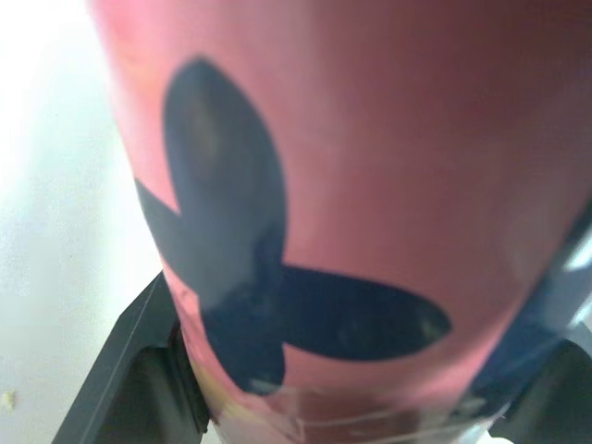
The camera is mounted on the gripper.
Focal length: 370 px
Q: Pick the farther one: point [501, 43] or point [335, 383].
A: point [335, 383]
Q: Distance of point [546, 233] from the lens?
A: about 49 mm
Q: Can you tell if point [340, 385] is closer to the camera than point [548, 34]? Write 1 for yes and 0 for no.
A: 0
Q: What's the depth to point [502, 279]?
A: about 51 mm
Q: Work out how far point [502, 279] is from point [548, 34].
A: about 31 mm
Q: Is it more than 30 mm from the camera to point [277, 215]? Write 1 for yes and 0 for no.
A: 1
